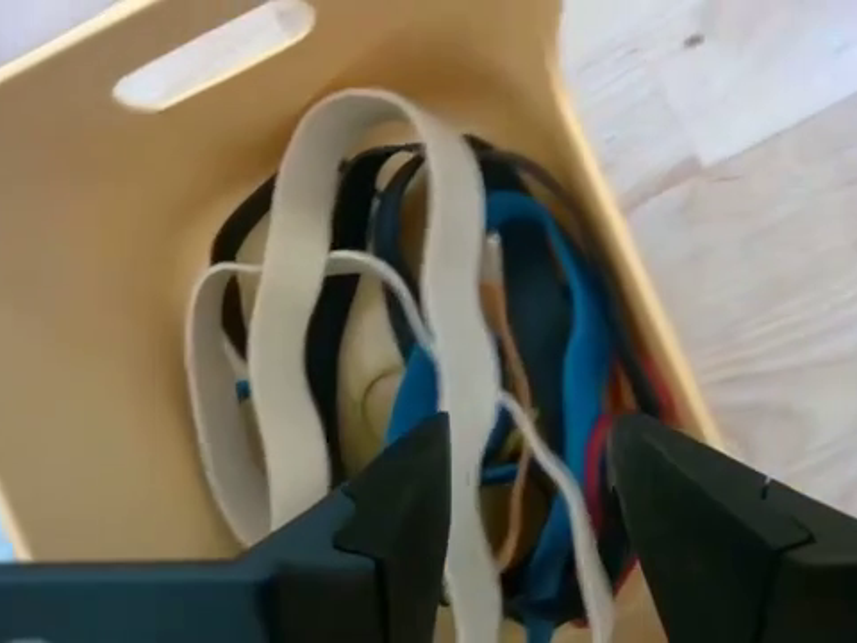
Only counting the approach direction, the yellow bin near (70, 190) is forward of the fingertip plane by 45 millimeters.
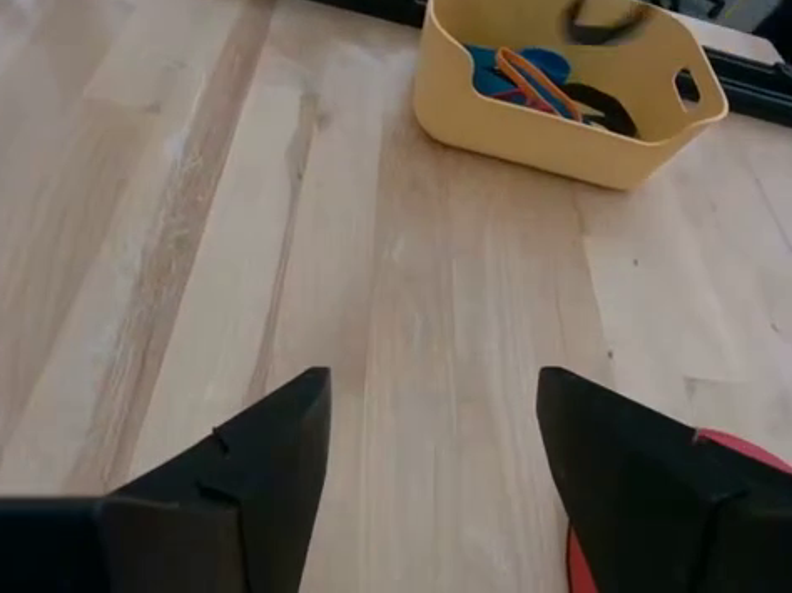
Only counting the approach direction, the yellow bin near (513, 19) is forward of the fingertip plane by 379 millimeters.
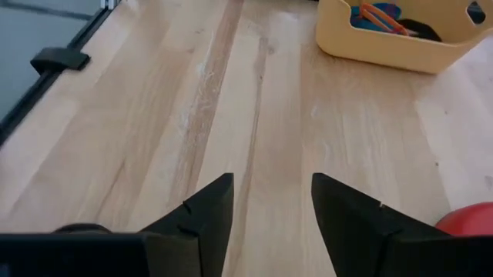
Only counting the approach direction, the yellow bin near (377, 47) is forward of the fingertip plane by 233 millimeters.
